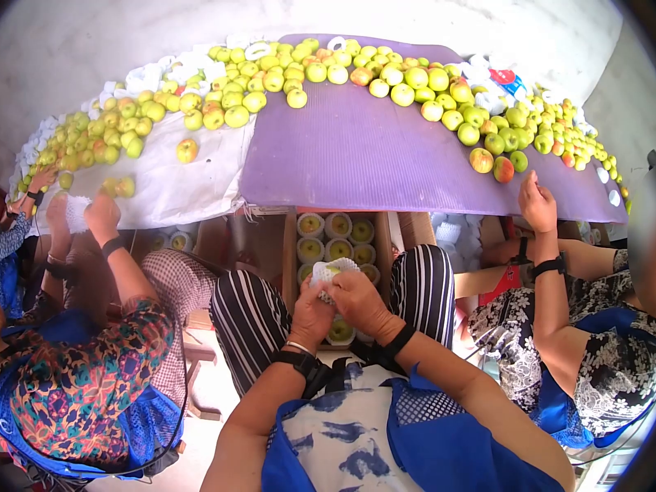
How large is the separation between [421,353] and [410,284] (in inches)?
5.29

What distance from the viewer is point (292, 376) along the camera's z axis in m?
0.344

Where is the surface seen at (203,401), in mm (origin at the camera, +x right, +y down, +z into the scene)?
(-450, 581, 715)

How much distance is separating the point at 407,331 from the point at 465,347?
55.3cm

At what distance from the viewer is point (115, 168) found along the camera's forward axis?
572mm

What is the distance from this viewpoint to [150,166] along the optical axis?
55.6 cm

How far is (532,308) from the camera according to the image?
15.35 inches

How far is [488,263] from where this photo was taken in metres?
0.711

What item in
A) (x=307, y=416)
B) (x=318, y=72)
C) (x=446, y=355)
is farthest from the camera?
(x=318, y=72)

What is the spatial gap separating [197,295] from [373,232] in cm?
55.8

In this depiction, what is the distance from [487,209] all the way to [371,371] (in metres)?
0.443

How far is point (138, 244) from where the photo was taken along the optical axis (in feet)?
2.418

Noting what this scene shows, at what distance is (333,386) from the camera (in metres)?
0.371

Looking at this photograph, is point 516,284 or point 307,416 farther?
point 516,284

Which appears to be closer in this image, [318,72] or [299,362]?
[299,362]

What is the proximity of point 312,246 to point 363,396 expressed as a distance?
0.494 m

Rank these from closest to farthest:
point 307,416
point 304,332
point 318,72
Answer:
point 307,416 < point 304,332 < point 318,72

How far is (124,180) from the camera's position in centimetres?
48.6

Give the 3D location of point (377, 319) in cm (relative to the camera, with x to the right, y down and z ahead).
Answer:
(8.2, 12.0, 39.4)

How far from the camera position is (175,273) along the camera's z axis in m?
0.422

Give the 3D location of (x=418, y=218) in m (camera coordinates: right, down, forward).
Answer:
(0.278, -0.084, 0.734)

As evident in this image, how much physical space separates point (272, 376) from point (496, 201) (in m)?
0.608
